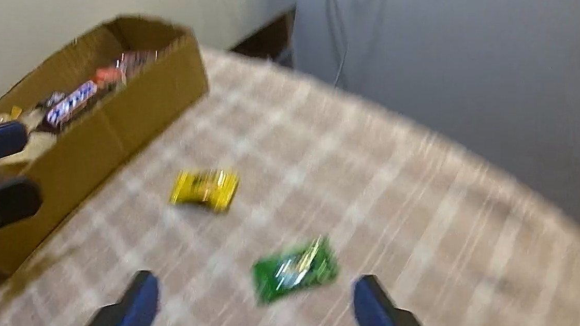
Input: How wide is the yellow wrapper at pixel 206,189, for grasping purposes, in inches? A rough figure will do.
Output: about 1in
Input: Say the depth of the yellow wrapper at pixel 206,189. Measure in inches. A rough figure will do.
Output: about 8in
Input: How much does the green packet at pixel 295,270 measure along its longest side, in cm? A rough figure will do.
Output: about 5cm
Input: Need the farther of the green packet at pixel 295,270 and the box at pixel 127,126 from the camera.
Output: the box
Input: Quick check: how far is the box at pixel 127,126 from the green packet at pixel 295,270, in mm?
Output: about 165mm
